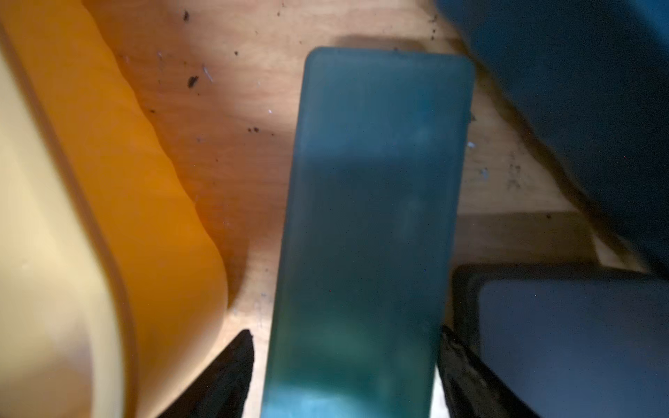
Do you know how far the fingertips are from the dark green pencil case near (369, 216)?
4.9cm from the fingertips.
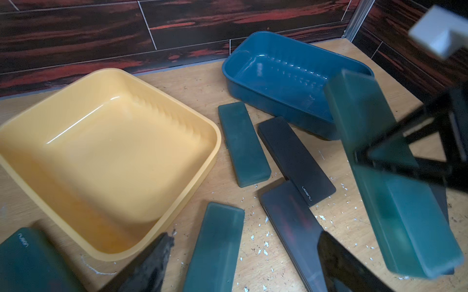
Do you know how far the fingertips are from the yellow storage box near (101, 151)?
37.5cm from the fingertips.
